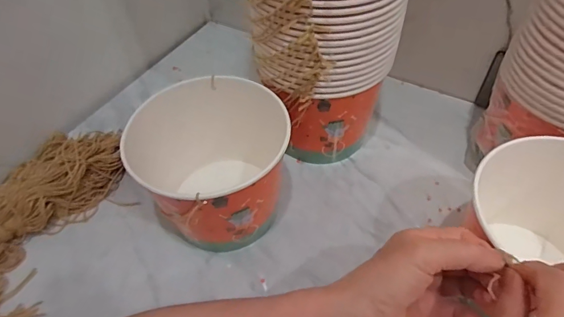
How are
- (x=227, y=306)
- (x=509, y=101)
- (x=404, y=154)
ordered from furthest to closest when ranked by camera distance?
(x=404, y=154) > (x=509, y=101) > (x=227, y=306)

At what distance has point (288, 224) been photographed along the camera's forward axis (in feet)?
1.547

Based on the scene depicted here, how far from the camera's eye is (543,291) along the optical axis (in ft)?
0.766

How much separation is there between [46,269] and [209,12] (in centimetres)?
52.3

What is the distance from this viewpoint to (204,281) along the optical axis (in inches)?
16.99

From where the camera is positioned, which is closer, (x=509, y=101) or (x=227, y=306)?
(x=227, y=306)

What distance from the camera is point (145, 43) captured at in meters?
0.664

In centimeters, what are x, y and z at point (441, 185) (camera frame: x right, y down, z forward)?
(20.3, 3.4, 49.7)

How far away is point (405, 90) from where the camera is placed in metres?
0.621

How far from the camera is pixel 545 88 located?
1.195 feet

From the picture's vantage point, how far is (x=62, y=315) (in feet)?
1.369

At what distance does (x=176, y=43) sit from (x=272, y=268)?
0.479m

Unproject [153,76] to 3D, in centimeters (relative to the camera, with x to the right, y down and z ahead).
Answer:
(-22.0, -14.1, 66.6)

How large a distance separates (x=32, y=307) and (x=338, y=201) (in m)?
0.363

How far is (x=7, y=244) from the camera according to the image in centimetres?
46.1

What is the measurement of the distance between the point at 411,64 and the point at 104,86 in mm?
492

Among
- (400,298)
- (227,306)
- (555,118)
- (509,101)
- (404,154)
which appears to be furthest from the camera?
(404,154)

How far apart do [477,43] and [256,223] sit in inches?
15.38

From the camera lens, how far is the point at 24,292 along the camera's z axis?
1.428 ft

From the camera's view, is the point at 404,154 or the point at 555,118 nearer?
the point at 555,118

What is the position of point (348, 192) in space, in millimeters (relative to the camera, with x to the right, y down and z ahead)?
(84, 44, 494)

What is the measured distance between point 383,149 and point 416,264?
288mm

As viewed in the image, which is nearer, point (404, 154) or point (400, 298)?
point (400, 298)
